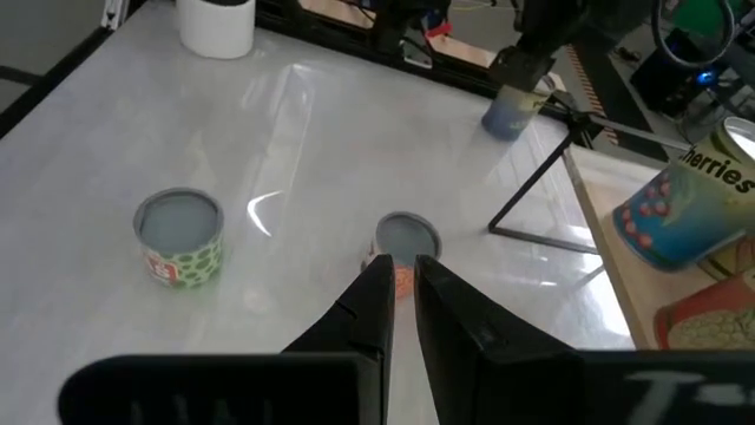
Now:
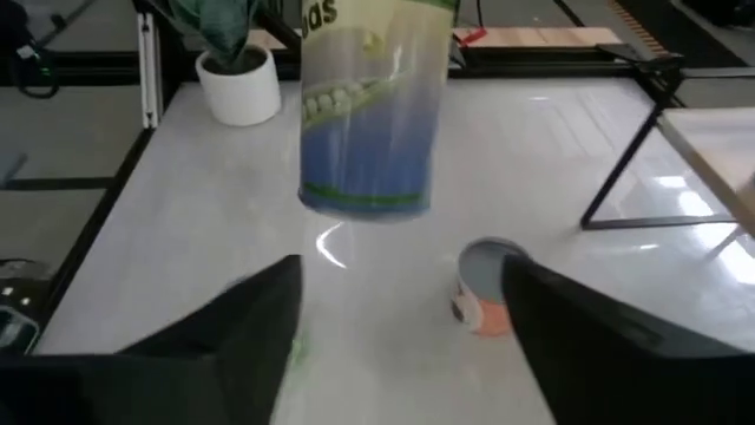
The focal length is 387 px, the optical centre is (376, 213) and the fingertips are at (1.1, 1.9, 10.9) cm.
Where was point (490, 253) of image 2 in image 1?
[406, 224]
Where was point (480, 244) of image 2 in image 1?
[400, 217]
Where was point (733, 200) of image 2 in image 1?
[599, 234]
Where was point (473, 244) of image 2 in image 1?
[394, 215]
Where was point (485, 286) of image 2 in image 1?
[396, 251]
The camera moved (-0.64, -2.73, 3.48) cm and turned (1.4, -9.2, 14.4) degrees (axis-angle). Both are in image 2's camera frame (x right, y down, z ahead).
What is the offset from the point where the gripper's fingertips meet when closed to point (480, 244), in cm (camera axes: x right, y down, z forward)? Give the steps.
Same point in image 1: (400, 217)
Lens distortion: small
Corrected for the turn = (400, 217) rotated by (-1.4, 9.2, -14.4) degrees = (464, 212)
Disparity in y = 212 − 244 = -32 px
Pixels from centre = 212 − 213 = -1 px
Depth = (focal length × move down − pixels from centre × move ahead) / disparity = (387 × (-2.73) − (-1) × 3.48) / (-32) = (-1056.51 − (-3.48)) / (-32) = -1053.03 / (-32) = 32.9 cm
Right of the camera = (x − centre x) × depth / focal length = (480 − 376) × 32.9 / 387 = 8.8 cm
Down from the camera = (y − centre y) × depth / focal length = (244 − 213) × 32.9 / 387 = 2.6 cm
From the fingertips = (right, down, depth) − fingertips = (8.8, 2.6, 32.9) − (1.1, 1.9, 10.9) = (7.7, 0.7, 22.0) cm
Is that point where the fingertips would close? no
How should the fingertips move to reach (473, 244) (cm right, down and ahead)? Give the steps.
Same point in image 1: (394, 215)
Lens distortion: small
Corrected for the turn = (394, 215) rotated by (-1.4, 9.2, -14.4) degrees = (458, 212)
Disparity in y = 212 − 244 = -32 px
Pixels from centre = 212 − 213 = -1 px
Depth = (focal length × move down − pixels from centre × move ahead) / disparity = (387 × (-2.73) − (-1) × 3.48) / (-32) = (-1056.51 − (-3.48)) / (-32) = -1053.03 / (-32) = 32.9 cm
Right of the camera = (x − centre x) × depth / focal length = (473 − 376) × 32.9 / 387 = 8.2 cm
Down from the camera = (y − centre y) × depth / focal length = (244 − 213) × 32.9 / 387 = 2.6 cm
From the fingertips = (right, down, depth) − fingertips = (8.2, 2.6, 32.9) − (1.1, 1.9, 10.9) = (7.1, 0.7, 22.0) cm
Is that point where the fingertips would close? no
